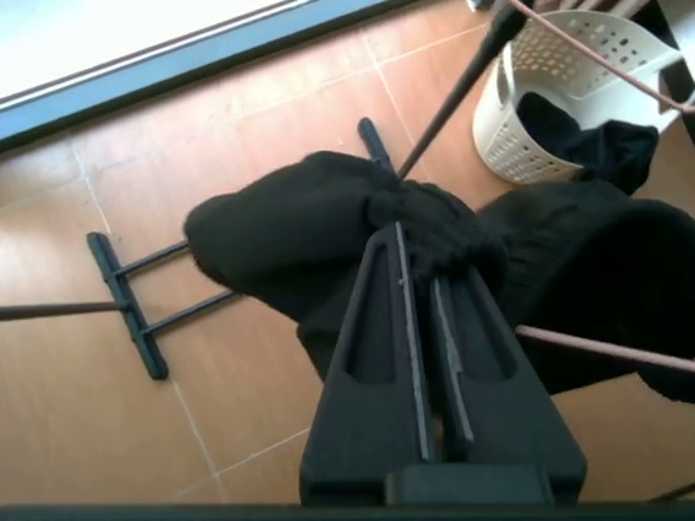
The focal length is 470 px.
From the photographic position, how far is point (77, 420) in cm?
119.5

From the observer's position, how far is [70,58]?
3.961 feet

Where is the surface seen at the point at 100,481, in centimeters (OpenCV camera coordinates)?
(-60.1, 54.0, 118.0)

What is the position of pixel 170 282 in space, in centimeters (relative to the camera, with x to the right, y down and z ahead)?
(-45.1, 5.7, 123.3)

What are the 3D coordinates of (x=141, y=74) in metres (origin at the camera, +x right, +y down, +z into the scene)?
(-0.526, -0.477, 1.233)

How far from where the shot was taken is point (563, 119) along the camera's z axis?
1.277 m

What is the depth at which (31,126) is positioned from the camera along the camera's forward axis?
1209mm

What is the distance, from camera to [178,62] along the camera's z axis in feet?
4.068

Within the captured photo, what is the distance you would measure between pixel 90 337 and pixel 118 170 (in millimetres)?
434

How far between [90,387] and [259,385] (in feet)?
1.359

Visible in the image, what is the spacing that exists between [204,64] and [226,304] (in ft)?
2.055

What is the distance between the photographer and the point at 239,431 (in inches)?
47.62

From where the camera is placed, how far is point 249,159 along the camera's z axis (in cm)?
127.0

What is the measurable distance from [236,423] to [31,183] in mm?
807

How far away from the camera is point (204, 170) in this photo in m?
1.263

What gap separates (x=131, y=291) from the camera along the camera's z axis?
1228 millimetres

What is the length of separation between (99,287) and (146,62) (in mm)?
587

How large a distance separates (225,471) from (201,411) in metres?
0.160
